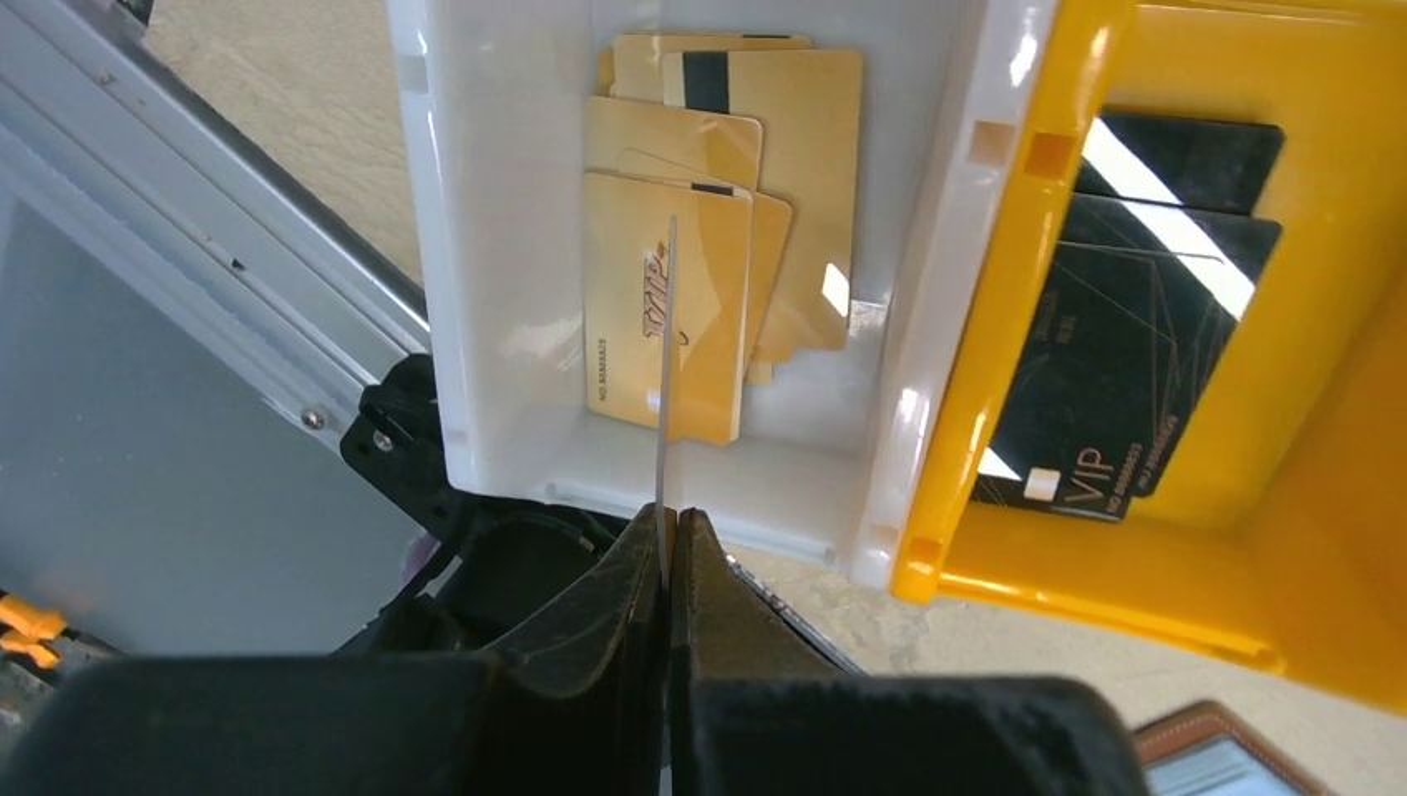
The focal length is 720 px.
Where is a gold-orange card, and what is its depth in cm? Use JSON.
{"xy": [632, 206], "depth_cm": 21.4}
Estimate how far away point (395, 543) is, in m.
0.33
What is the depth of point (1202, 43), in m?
0.17
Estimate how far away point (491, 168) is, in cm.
16.6
